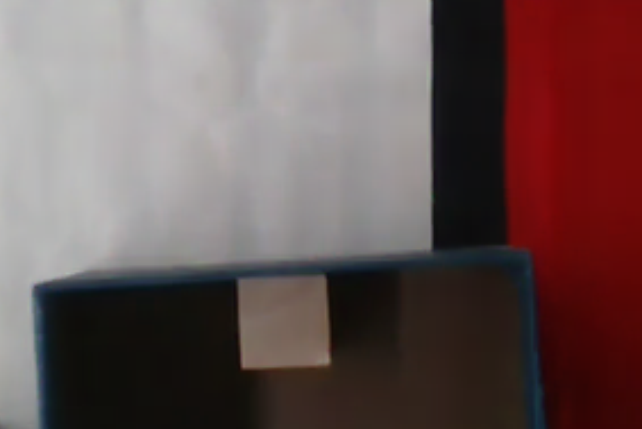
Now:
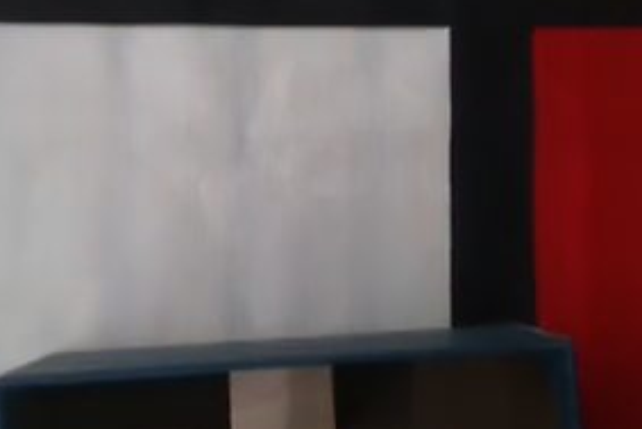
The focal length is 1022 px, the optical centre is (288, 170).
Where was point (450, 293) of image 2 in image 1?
[431, 218]
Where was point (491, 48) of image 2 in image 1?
[468, 4]
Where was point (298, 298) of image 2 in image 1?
[296, 225]
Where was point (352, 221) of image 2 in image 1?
[345, 157]
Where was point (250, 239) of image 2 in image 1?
[254, 173]
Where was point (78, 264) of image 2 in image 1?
[102, 195]
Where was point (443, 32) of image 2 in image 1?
out of view
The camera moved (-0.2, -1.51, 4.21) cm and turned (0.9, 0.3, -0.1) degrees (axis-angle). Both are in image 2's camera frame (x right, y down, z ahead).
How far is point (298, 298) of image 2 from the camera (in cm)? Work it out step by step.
Match in image 1: (296, 225)
Lens distortion: small
With the camera's turn undone = (296, 225) rotated by (-0.9, -0.3, 0.1) degrees = (291, 241)
Disparity in y = 241 − 298 = -57 px
Pixels from centre = 241 − 170 = 71 px
Depth = (focal length × move down − pixels from centre × move ahead) ÷ disparity = (1022 × (-1.51) − 71 × 4.21) ÷ (-57) = (-1543.22 − 298.91) ÷ (-57) = -1842.13 ÷ (-57) = 32.3 cm
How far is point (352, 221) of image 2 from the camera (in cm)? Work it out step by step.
Match in image 1: (345, 157)
Lens distortion: small
With the camera's turn undone = (345, 157) rotated by (-0.9, -0.3, 0.1) degrees = (340, 173)
Disparity in y = 173 − 221 = -48 px
Pixels from centre = 173 − 170 = 3 px
Depth = (focal length × move down − pixels from centre × move ahead) ÷ disparity = (1022 × (-1.51) − 3 × 4.21) ÷ (-48) = (-1543.22 − 12.63) ÷ (-48) = -1555.85 ÷ (-48) = 32.4 cm
